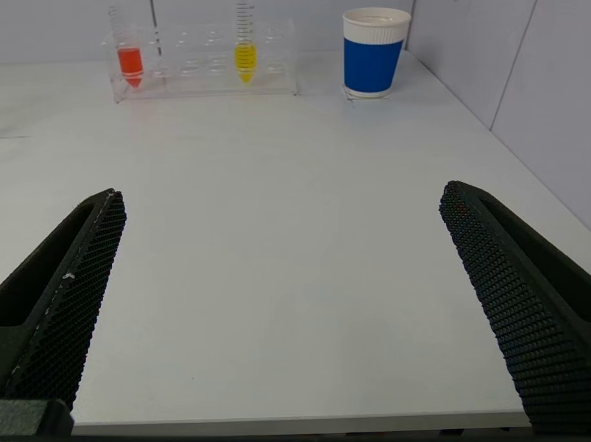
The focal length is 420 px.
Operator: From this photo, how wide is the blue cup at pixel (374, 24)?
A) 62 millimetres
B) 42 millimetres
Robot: A
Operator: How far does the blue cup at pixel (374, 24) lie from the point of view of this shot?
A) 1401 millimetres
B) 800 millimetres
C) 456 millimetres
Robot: C
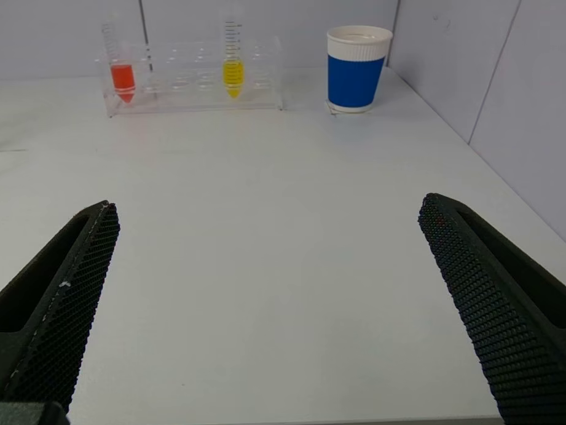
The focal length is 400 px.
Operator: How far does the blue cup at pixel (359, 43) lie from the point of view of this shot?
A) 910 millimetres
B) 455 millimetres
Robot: B
